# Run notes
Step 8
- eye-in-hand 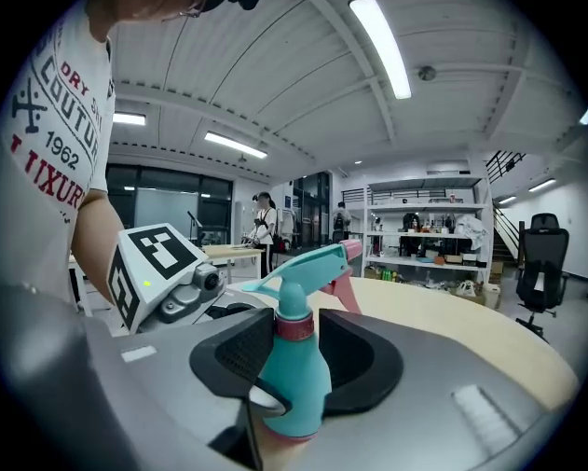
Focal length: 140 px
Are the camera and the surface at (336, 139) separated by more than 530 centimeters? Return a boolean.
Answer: false
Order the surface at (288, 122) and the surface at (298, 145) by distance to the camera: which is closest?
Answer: Closer: the surface at (288, 122)
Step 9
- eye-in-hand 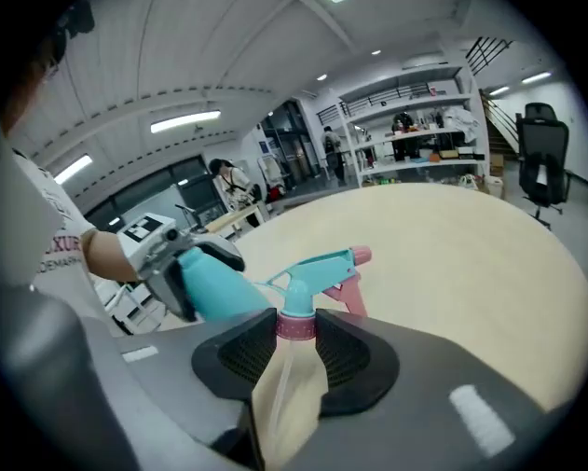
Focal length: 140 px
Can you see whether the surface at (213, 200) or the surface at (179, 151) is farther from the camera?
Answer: It's the surface at (213, 200).
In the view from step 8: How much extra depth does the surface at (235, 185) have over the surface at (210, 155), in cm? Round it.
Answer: The surface at (235, 185) is farther by 92 centimeters.
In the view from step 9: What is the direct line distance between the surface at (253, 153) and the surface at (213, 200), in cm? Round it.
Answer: I get 201 centimeters.
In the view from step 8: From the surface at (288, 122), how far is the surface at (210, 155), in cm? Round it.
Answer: My estimate is 214 centimeters.
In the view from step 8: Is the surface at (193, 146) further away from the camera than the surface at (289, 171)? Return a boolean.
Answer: false
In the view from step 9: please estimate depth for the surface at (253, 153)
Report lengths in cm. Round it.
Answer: About 418 centimeters from the camera.
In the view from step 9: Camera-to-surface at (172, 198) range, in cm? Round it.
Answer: It's 298 centimeters away.
